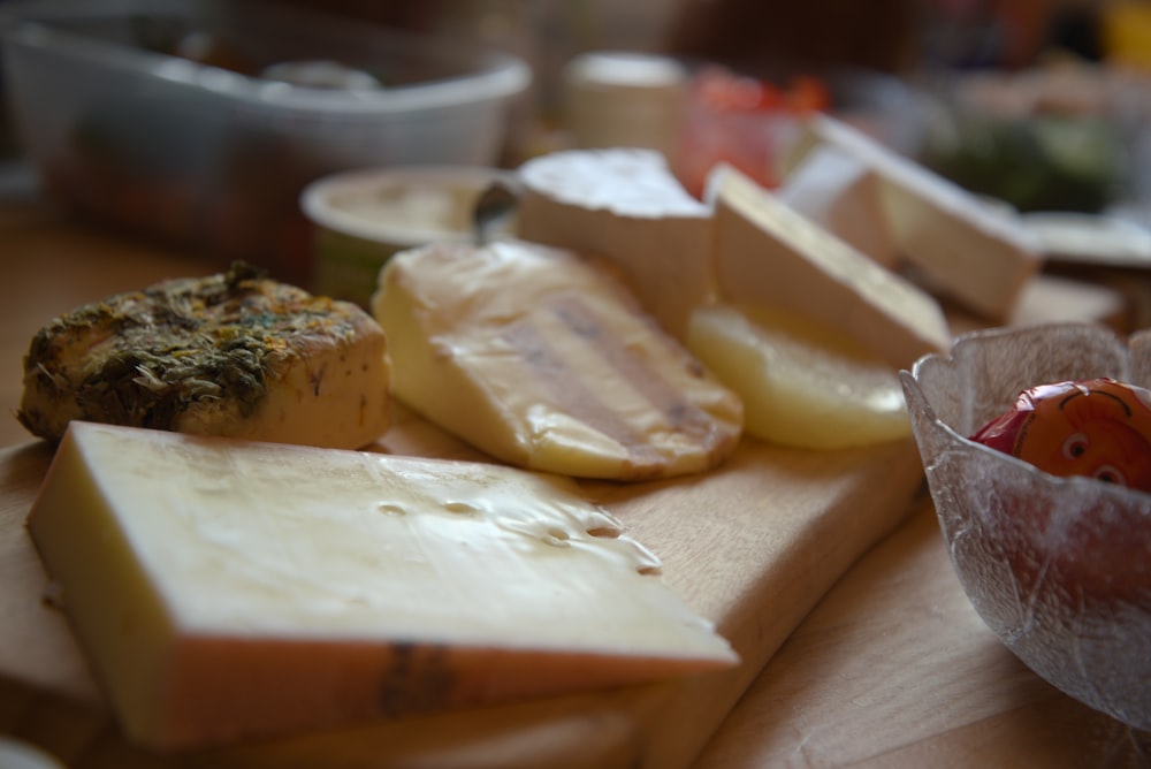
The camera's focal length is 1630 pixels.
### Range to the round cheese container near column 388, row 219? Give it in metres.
0.583 metres

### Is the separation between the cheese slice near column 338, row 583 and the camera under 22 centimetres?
no

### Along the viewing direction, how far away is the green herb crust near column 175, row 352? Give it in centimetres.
41.6 centimetres

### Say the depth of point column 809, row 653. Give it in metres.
0.419 metres

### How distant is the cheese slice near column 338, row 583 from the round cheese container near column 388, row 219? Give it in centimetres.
24.9 centimetres

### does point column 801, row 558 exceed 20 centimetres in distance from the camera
yes

